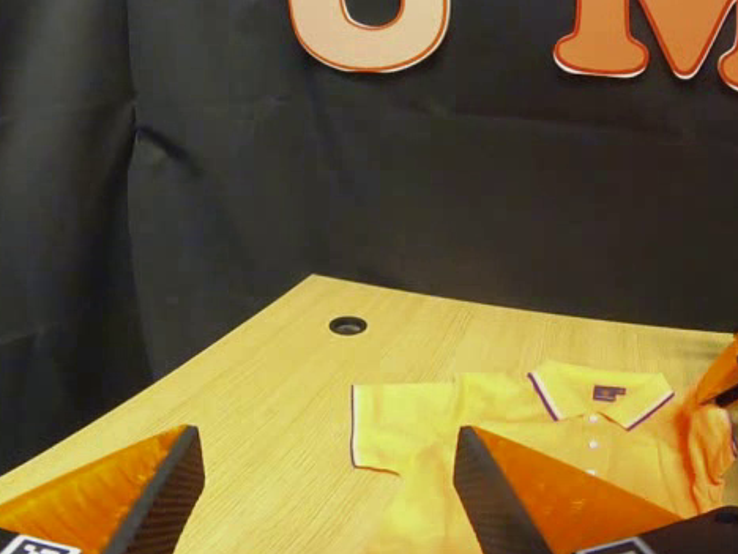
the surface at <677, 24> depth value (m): 0.461
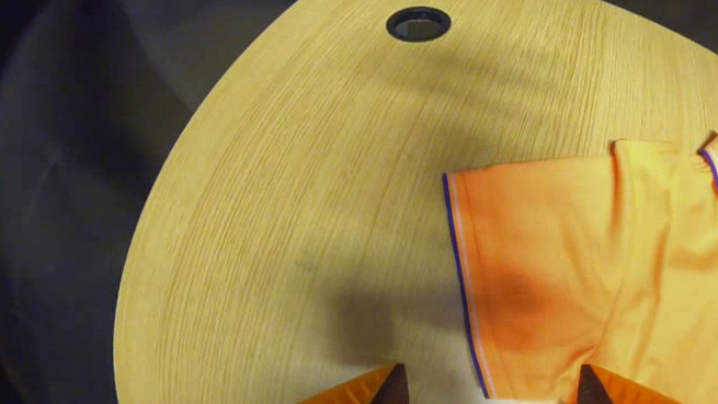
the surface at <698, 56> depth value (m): 0.209
